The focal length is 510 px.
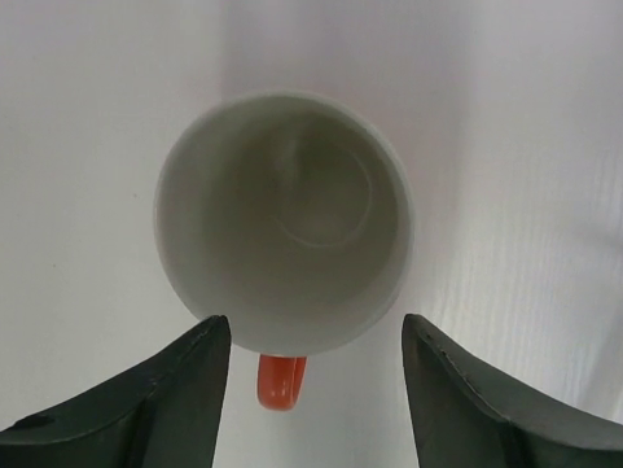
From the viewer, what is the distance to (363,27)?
0.233 meters

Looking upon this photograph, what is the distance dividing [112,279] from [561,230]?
0.231 meters

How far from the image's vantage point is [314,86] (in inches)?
9.50

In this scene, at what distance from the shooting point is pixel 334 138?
9.41 inches

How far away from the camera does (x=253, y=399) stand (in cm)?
27.6

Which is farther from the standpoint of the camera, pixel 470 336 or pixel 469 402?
pixel 470 336

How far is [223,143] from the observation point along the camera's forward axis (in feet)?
0.581

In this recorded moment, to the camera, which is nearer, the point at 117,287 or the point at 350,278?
the point at 350,278

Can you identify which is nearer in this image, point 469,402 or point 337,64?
point 469,402

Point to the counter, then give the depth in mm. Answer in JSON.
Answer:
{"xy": [536, 147], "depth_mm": 231}

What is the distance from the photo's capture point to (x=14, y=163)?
0.272 m

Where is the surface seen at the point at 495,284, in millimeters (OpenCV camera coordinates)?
(90, 25, 245)

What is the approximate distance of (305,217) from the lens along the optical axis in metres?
0.251

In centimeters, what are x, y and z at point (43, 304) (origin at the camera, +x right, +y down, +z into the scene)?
(-15.3, 4.0, 28.5)

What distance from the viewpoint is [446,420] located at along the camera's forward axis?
0.318ft

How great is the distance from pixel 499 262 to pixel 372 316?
0.354 feet

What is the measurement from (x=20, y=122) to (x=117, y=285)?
0.099m
